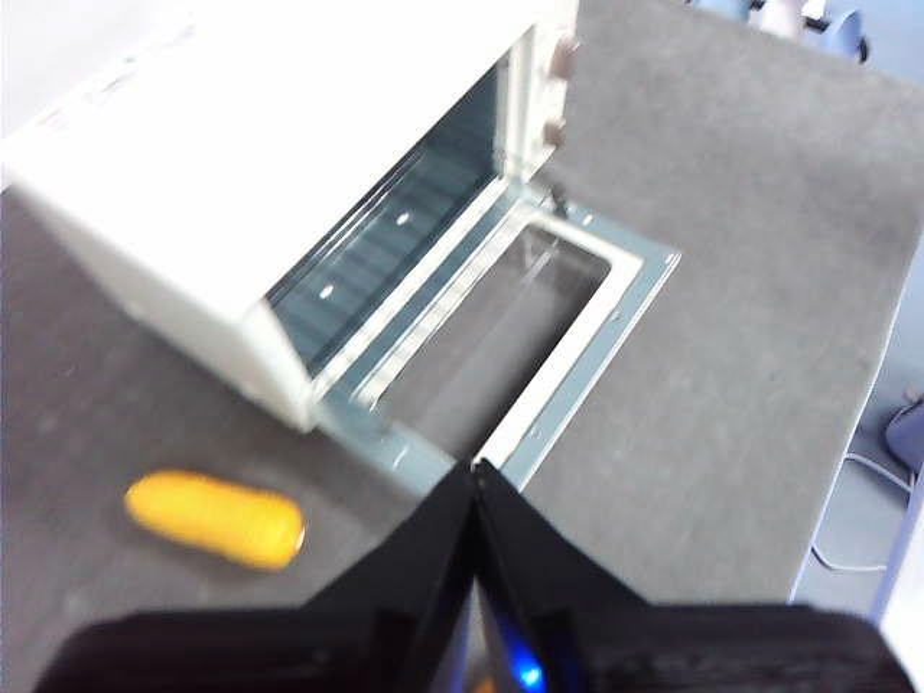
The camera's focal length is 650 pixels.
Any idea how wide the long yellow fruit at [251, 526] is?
About 0.047 m across.
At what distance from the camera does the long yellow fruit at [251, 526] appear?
The depth is 0.453 m.
